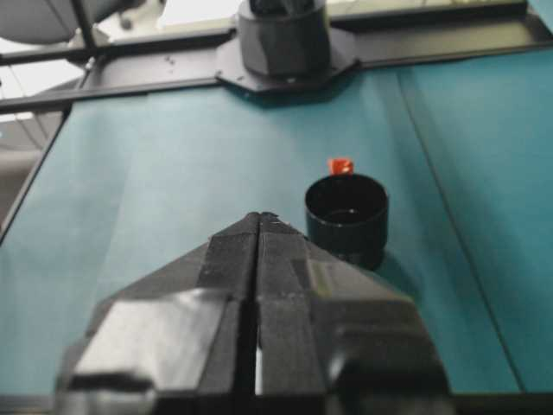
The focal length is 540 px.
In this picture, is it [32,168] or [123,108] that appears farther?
[123,108]

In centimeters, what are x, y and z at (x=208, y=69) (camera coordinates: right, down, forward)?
(-12.5, -25.9, 85.3)

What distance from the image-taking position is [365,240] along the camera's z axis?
0.447 meters

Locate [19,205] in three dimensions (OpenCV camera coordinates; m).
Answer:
(-0.308, -0.032, 0.616)

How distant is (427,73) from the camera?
76.8cm

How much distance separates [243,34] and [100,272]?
0.432 metres

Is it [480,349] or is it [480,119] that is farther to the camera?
[480,119]

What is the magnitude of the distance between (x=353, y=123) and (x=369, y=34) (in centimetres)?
29.3

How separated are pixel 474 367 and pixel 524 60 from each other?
1.812 ft

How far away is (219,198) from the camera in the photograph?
0.589 metres

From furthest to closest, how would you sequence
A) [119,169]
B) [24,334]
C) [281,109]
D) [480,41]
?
[480,41]
[281,109]
[119,169]
[24,334]

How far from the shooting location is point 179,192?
60.5cm

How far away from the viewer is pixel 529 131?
0.632 m

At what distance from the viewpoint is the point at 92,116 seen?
2.514 ft

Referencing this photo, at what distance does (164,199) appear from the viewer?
0.597 m

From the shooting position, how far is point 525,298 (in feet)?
1.460

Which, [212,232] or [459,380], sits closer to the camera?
[459,380]

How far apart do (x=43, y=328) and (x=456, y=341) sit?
0.349 m

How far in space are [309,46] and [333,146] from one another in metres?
0.197

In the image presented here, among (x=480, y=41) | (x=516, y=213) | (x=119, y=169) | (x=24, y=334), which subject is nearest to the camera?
(x=24, y=334)

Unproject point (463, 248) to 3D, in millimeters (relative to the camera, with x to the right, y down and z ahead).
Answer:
(161, 14, 495)

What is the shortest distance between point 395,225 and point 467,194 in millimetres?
89

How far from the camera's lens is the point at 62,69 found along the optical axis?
99.4 centimetres
